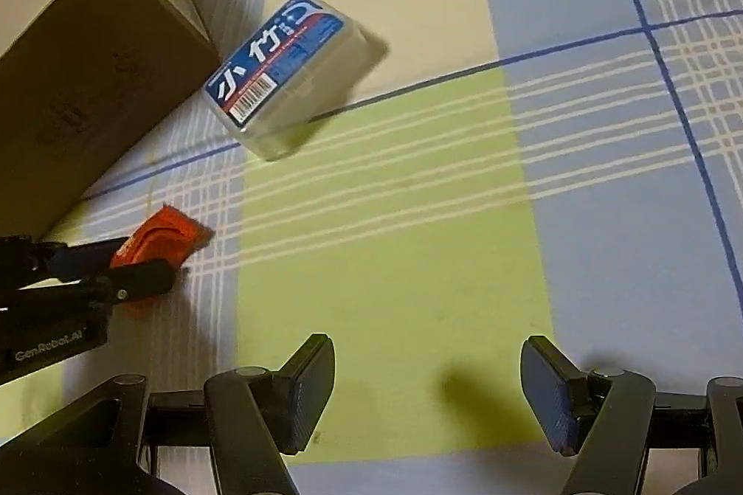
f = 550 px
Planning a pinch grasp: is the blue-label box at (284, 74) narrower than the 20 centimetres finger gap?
Yes.
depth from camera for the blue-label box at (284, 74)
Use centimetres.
The range from the camera to the blue-label box at (284, 74) is 26.9 centimetres.
